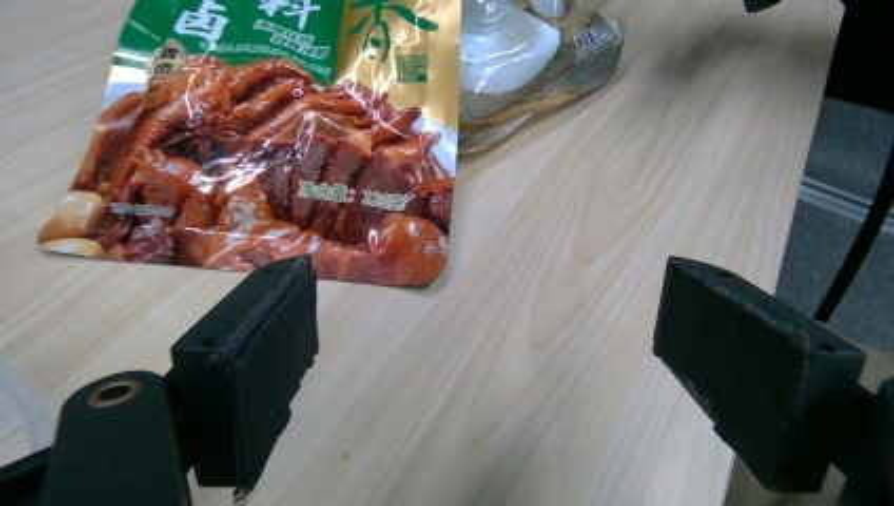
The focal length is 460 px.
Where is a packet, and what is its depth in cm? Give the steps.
Location: (270, 152)
Endpoints: (102, 115), (455, 147)
Apparent size = √((455 - 102)² + (147 - 115)²) = 354 px
Physical size ≈ 15.2 cm
Depth = focal length · physical size / apparent size = 460 · 15.2 / 354 = 19.8 cm
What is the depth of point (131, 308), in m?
0.166
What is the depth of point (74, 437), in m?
0.052
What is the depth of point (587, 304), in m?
0.172
